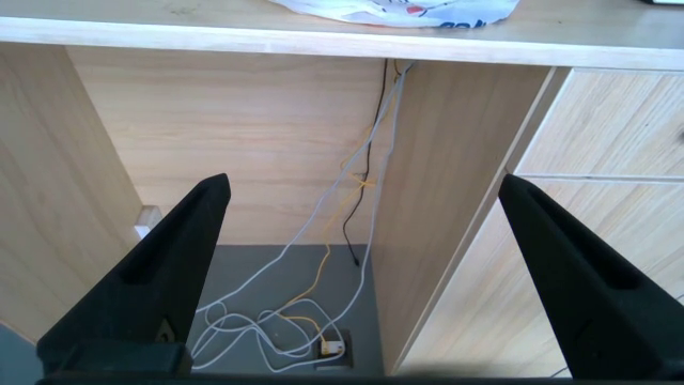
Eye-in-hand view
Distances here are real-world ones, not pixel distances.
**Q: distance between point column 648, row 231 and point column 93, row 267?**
42.8 in

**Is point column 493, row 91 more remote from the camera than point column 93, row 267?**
No

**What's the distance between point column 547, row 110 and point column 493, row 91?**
4.2 in

